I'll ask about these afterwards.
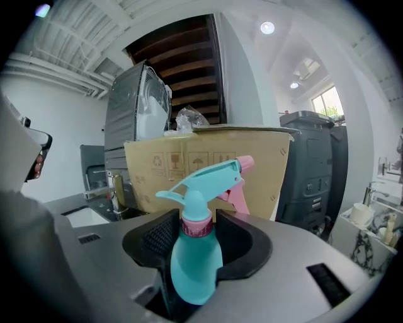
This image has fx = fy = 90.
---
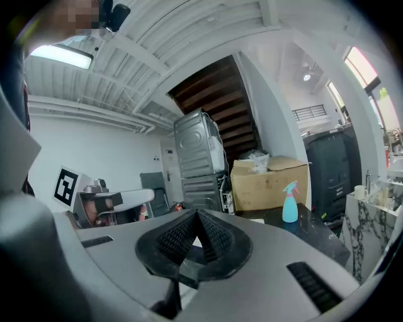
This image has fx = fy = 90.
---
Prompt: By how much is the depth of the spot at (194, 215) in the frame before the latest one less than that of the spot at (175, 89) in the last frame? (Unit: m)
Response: 1.483 m

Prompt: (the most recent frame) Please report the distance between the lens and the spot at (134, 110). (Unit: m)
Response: ~1.506 m

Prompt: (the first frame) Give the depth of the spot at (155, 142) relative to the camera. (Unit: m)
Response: ~0.249 m

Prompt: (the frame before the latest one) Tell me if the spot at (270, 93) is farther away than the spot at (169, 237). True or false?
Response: true

